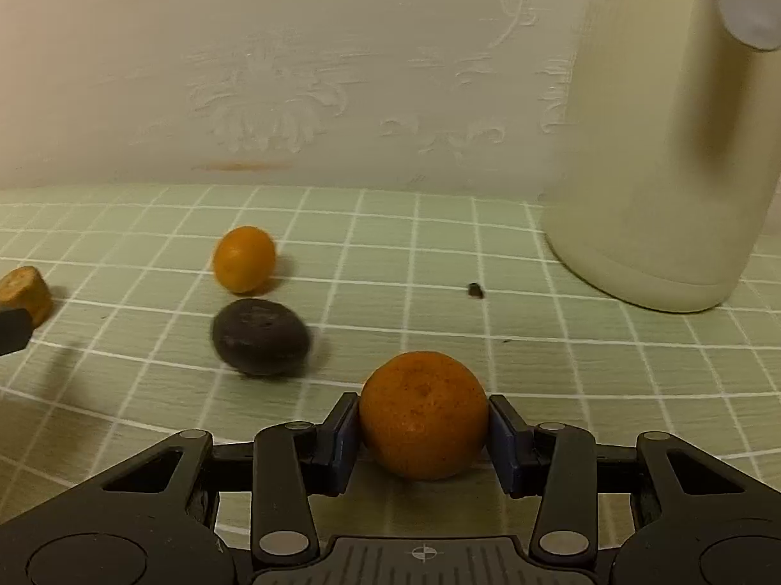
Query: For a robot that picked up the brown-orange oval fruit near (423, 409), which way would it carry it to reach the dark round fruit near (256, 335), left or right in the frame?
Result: left
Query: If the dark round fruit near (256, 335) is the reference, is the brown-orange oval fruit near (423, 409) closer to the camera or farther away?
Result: closer
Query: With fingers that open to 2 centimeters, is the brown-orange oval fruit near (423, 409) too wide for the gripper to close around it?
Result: yep
